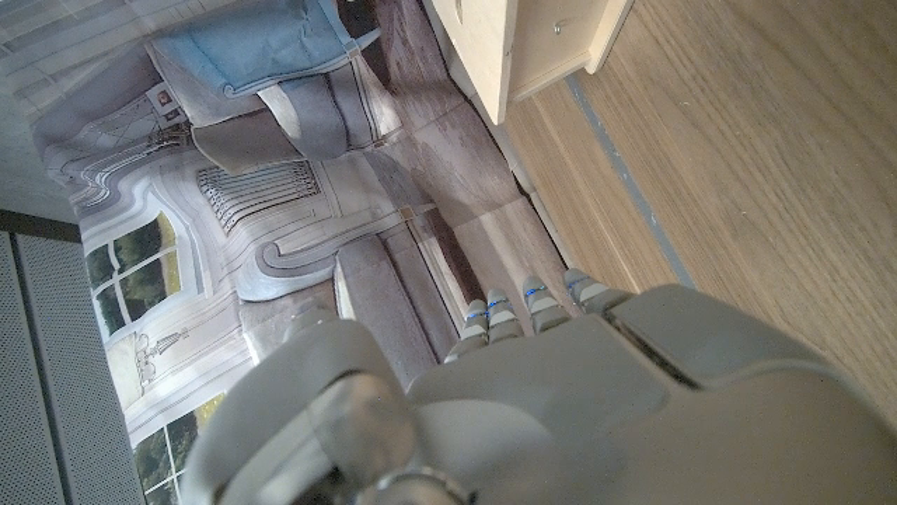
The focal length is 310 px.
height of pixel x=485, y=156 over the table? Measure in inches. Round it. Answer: 2 in.
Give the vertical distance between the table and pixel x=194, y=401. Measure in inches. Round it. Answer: 26 in.
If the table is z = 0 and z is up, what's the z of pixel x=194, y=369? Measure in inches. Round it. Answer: 26 in.
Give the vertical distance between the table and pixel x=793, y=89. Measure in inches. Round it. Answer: 0 in.
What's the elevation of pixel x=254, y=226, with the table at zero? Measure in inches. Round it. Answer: 19 in.
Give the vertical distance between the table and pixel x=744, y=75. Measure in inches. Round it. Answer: 0 in.
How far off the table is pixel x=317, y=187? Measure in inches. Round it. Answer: 14 in.
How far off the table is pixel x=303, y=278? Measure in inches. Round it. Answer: 17 in.
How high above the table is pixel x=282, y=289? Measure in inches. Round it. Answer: 18 in.
